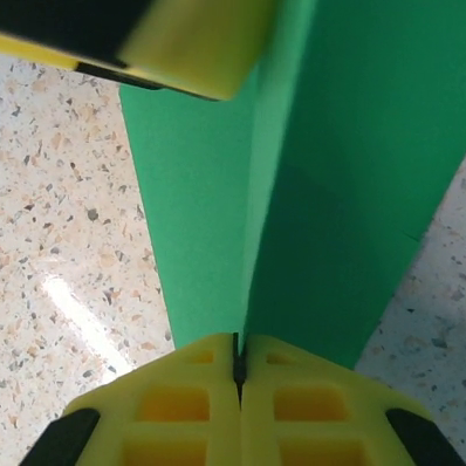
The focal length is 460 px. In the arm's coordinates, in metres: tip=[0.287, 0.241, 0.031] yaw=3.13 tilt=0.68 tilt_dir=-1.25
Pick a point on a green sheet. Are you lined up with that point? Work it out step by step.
Green sheet: at (292, 196)
Spot straight below the gripper: (266, 342)
Gap right in the picture ~ 0.009 m
Gap up in the picture ~ 0.036 m
Picture right, in the arm's axes = (cos(yaw), sin(yaw)) = (cos(3.13), sin(3.13)) = (-1.000, 0.012)
Picture up, in the arm's axes = (-sin(yaw), cos(yaw)) = (-0.012, -1.000)
Move = gap right * picture right + gap up * picture up = 0.009 * (-1.000, 0.012) + 0.036 * (-0.012, -1.000) = (-0.009, -0.036) m
Target = tip + move = (0.287, 0.241) + (-0.009, -0.036) = (0.278, 0.205) m
Distance to move = sqrt((-0.009)**2 + (-0.036)**2) = 0.037 m
Lined up (within 0.02 m)? 0.037 >= 0.02, so no
